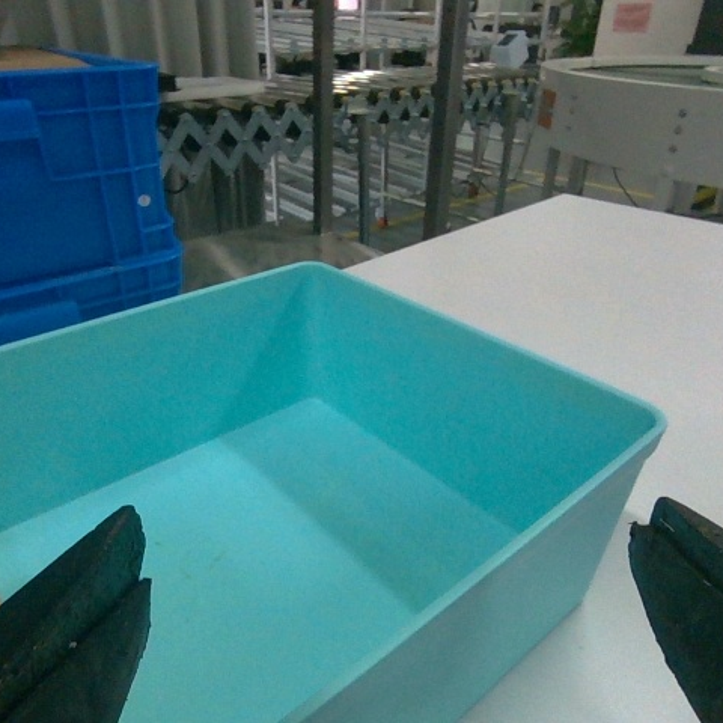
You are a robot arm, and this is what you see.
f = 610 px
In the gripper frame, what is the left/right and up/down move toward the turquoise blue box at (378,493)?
Right: 1.2 centimetres, down: 16.0 centimetres.
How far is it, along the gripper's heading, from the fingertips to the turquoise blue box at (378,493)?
18.5 centimetres.
